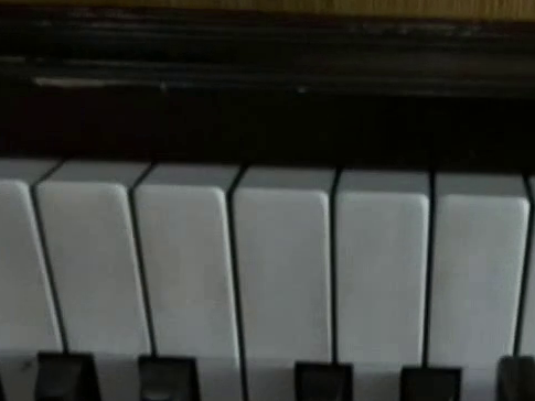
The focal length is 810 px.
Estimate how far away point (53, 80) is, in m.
0.20
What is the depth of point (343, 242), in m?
0.19
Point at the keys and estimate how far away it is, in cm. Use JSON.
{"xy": [381, 273], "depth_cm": 19.6}
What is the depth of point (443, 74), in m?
0.20
